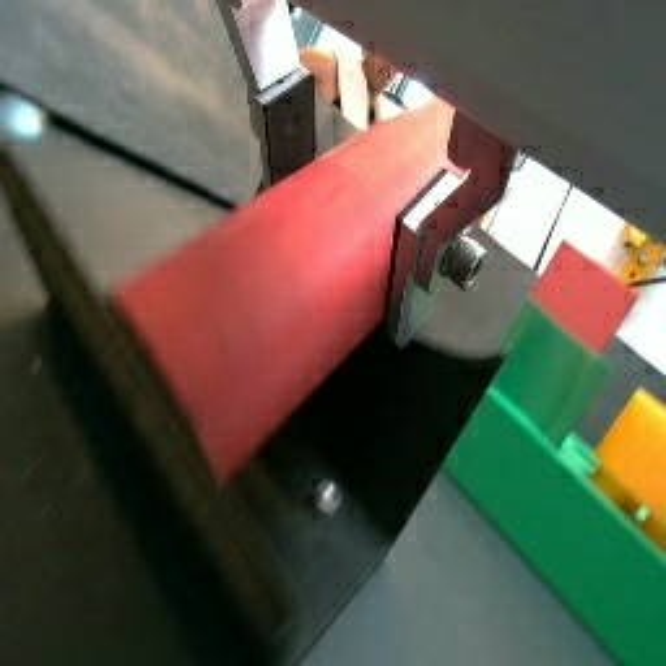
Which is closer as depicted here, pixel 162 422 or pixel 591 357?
pixel 162 422

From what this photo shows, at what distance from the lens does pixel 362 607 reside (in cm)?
13.2

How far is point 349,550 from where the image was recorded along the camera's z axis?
0.136 m

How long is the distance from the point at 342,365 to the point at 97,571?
9.9 centimetres

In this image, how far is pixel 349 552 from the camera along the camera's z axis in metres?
0.135

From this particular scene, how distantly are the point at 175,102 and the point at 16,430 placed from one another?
317mm

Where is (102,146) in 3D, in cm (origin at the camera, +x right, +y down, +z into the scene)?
(-16.5, -10.4, 29.9)

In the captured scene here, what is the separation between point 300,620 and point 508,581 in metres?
0.154

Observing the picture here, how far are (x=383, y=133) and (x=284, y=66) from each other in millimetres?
39

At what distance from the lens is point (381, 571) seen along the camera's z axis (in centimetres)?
15.2

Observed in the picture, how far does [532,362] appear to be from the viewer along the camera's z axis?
0.275 metres

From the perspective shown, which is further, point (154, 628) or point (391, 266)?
point (391, 266)

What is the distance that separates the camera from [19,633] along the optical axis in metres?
0.074

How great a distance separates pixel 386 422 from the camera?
0.510 feet

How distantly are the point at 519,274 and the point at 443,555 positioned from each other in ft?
1.418

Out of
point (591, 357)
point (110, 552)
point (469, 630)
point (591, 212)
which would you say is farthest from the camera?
point (591, 212)

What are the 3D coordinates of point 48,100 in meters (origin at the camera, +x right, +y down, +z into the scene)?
(-0.181, -0.114, 0.262)

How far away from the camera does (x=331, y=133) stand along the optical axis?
2.153 feet

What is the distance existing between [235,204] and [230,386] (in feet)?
1.121

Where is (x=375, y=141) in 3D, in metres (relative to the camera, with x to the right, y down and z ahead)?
(0.018, -0.050, 0.141)

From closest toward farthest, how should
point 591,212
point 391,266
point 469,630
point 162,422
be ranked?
point 162,422 → point 391,266 → point 469,630 → point 591,212

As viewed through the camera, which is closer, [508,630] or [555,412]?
[508,630]

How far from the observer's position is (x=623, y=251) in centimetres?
55.2
